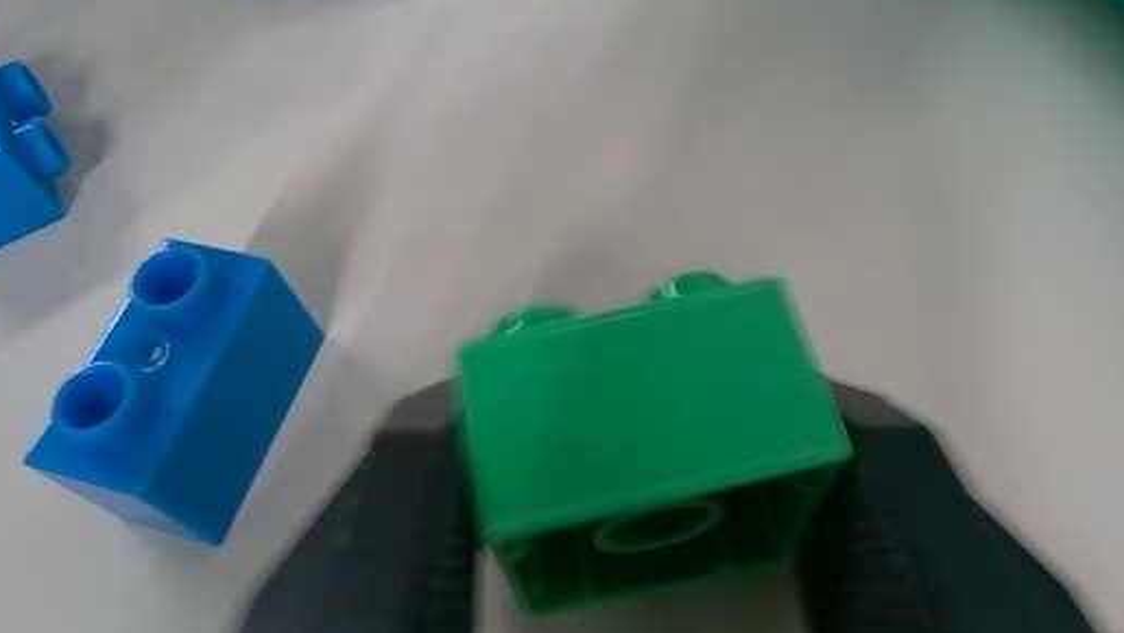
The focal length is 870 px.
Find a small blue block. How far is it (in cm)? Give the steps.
Pixel: (162, 426)
Edge pixels: (100, 341), (276, 429)
Size in pixels = √((276 - 100)² + (429 - 341)²) = 197 px
Physical size ≈ 2.3 cm
Distance from the camera = focal length · physical size / size in pixels = 870 · 2.3 / 197 = 10.2 cm
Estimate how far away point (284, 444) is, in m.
0.113
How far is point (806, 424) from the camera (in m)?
0.073
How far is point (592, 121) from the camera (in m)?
0.135
